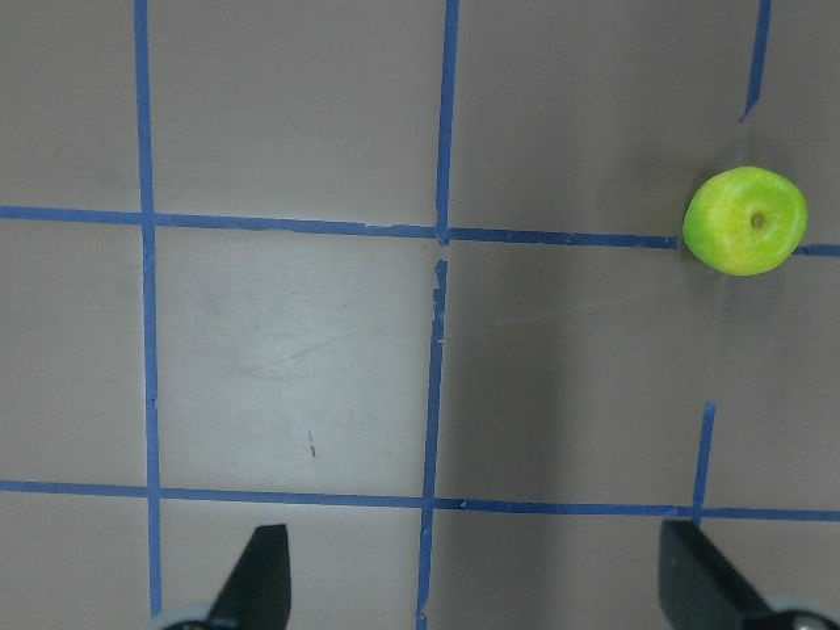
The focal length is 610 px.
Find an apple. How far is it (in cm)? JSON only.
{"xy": [744, 223], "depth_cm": 43.6}
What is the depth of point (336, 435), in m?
0.529
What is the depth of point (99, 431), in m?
0.526
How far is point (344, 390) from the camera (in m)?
0.522
